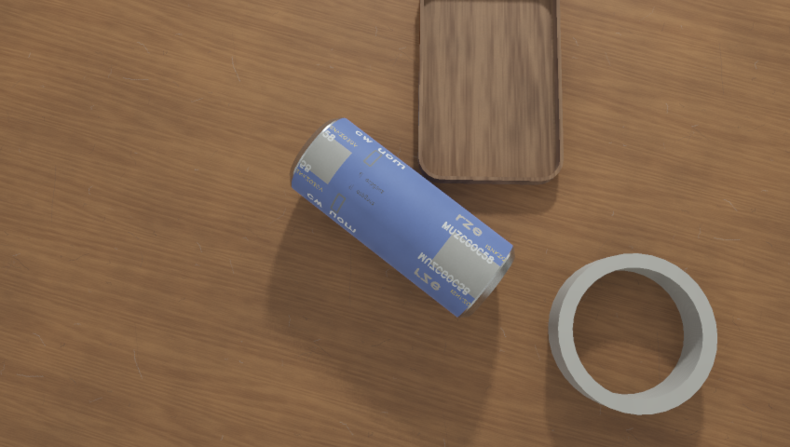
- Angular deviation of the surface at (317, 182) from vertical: 50 deg
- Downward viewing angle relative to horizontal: 82 deg
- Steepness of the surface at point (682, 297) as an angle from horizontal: 90 deg
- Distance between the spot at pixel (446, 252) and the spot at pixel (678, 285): 14.4 centimeters
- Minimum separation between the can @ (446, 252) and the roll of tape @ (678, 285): 3.8 centimeters
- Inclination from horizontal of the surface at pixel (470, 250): 11 deg
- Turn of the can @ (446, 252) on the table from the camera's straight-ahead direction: 52 deg
